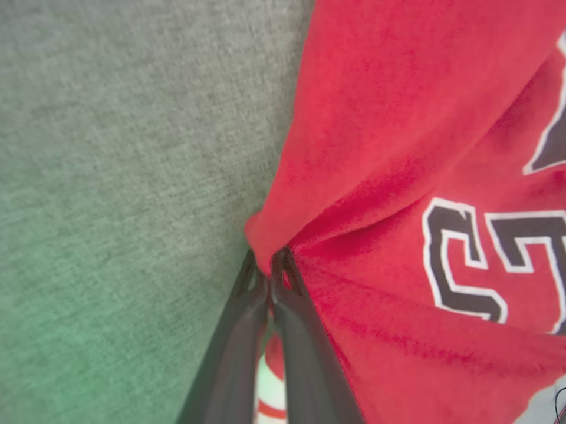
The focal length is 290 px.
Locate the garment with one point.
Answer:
(427, 147)

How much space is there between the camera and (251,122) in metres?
0.07

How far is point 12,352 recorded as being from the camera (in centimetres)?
6.3

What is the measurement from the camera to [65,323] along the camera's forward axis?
67mm

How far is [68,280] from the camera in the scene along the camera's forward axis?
6.4 cm

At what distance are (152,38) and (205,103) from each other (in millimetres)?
16

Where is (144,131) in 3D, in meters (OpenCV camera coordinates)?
(-0.030, -0.018, 0.063)

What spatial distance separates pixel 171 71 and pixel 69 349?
0.236 feet

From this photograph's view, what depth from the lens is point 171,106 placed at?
0.06 metres

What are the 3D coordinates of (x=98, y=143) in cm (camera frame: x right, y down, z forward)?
(-3.9, -1.4, 6.0)

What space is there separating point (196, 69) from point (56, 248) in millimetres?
50

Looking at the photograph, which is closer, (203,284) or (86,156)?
(86,156)

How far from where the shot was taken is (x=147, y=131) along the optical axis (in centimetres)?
6.3

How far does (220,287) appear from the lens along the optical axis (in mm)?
84

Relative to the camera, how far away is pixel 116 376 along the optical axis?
7.5cm

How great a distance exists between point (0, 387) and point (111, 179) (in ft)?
0.20
